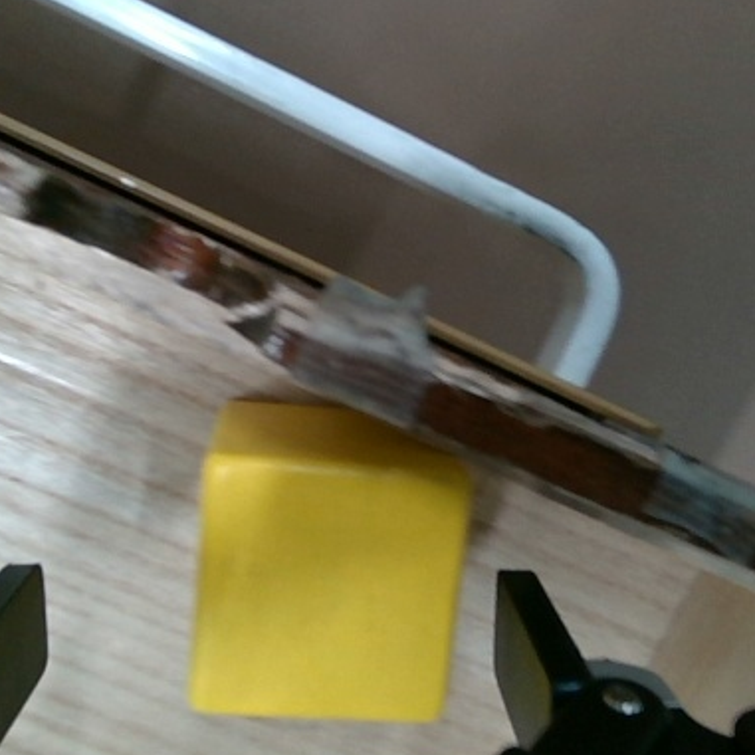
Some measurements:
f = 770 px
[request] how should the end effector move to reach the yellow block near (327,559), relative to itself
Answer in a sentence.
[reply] Go 0.011 m to the right, 0.010 m up and 0.008 m back.
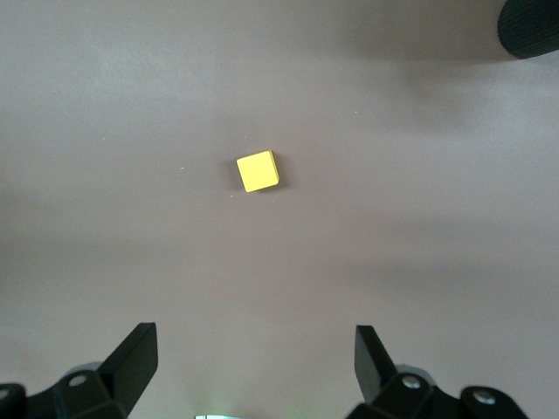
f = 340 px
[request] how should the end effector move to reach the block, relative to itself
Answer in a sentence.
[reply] Go 0.019 m to the left, 0.079 m up and 0.335 m forward.
